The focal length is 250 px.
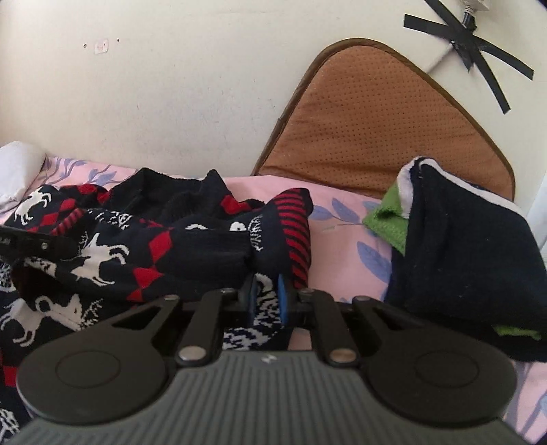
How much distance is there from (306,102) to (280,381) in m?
0.272

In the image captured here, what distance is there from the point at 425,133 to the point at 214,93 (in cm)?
25.3

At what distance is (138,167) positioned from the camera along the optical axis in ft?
1.129

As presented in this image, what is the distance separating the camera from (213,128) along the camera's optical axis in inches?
11.68

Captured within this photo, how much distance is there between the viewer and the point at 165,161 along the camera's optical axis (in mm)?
332

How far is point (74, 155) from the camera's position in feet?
1.133

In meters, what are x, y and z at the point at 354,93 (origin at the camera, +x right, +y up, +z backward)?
(0.090, 0.138, -0.242)

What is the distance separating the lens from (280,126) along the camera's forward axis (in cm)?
28.5

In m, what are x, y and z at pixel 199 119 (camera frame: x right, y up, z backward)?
(-0.089, 0.126, -0.291)

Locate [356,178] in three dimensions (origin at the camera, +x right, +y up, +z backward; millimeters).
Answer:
(104, 52, -294)

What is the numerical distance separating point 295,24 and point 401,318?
0.918 feet

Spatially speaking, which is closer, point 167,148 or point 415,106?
point 415,106

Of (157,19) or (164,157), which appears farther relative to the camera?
(164,157)

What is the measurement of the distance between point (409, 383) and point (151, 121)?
36.3 cm

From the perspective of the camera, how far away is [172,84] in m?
0.265

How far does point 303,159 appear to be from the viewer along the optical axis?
299mm

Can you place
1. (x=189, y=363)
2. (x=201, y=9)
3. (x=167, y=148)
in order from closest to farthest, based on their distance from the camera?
1. (x=189, y=363)
2. (x=201, y=9)
3. (x=167, y=148)

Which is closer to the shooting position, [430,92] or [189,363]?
[189,363]

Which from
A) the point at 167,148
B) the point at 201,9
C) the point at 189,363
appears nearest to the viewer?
the point at 189,363

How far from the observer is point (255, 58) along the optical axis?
240 millimetres

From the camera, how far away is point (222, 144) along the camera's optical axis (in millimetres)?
308

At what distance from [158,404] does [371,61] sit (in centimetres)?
30.6

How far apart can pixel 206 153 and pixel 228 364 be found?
0.301m
